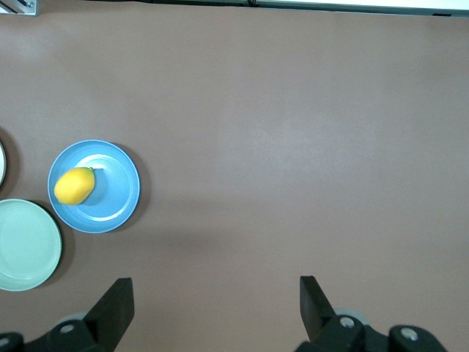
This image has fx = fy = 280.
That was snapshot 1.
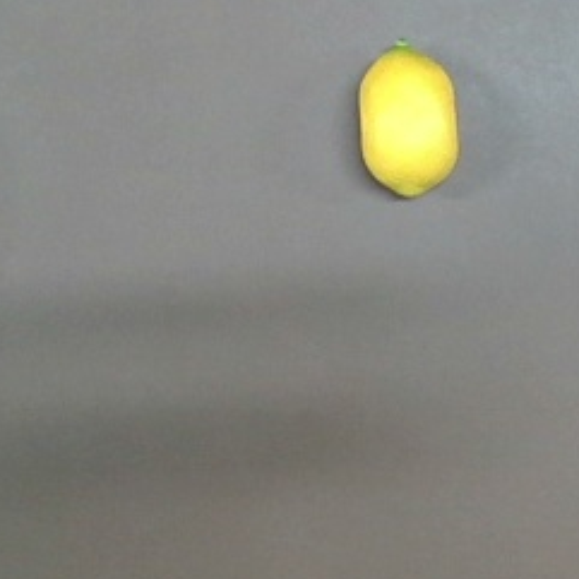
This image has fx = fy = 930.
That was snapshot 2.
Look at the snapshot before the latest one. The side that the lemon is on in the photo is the left.
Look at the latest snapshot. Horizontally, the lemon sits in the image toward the right.
